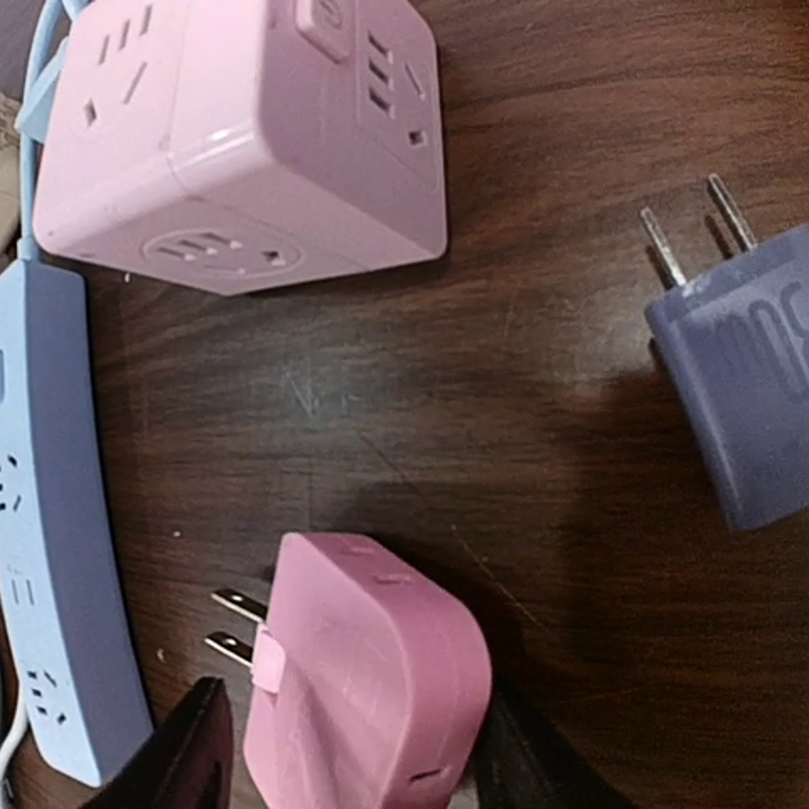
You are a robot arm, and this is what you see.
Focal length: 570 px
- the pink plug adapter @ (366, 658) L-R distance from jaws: Right 0.2 cm.
